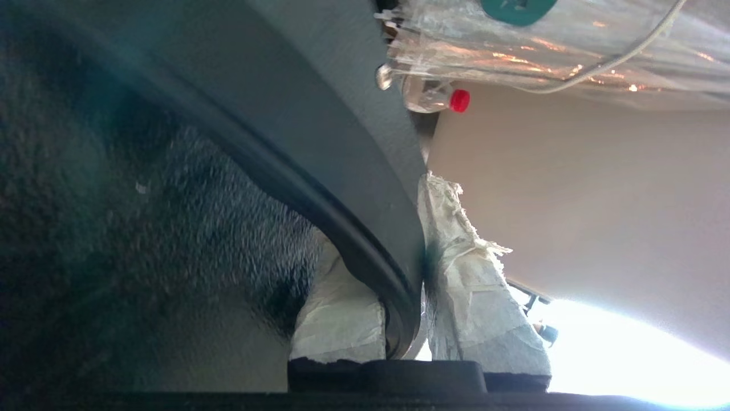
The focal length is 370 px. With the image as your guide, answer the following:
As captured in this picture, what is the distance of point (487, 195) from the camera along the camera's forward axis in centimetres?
59.6

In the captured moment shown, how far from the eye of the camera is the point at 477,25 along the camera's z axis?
399 millimetres

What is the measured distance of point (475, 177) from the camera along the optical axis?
0.60m

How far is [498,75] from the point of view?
0.43 meters

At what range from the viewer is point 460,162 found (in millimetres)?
606

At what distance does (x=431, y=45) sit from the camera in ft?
1.37

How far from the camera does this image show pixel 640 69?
41.8 centimetres
